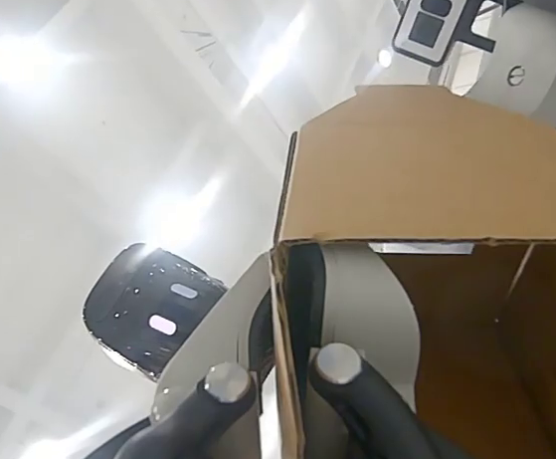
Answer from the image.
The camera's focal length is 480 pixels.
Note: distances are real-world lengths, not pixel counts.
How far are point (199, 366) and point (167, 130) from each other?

About 427.5 cm, straight-line.

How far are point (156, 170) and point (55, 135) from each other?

About 86.3 cm, straight-line.

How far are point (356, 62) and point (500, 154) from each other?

About 554.9 cm, straight-line.

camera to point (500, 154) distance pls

11.9 cm, roughly.

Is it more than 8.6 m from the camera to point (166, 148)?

no

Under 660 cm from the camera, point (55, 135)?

yes

